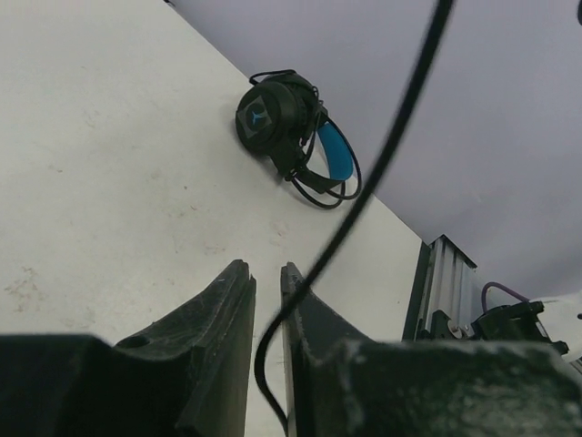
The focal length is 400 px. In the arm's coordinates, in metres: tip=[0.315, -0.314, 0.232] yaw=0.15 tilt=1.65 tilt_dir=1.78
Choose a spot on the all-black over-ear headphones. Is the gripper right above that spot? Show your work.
All-black over-ear headphones: pixel (281, 117)
Spot straight below the gripper: (103, 425)
Error right in the picture ≈ 0.085 m
Error up in the picture ≈ 0.365 m
Picture right, in the arm's axes = (cos(yaw), sin(yaw)) = (cos(0.15), sin(0.15)) = (0.989, 0.149)
Picture up, in the arm's axes = (-sin(yaw), cos(yaw)) = (-0.149, 0.989)
Move = error right × picture right + error up × picture up = 0.085 × (0.989, 0.149) + 0.365 × (-0.149, 0.989) = (0.030, 0.374) m
Goal = tip + move = (0.315, -0.314) + (0.030, 0.374) = (0.345, 0.060) m
Distance to move = √(0.030² + 0.374²) = 0.375 m
Lined up (within 0.02 m)? 0.375 ≥ 0.02, so no
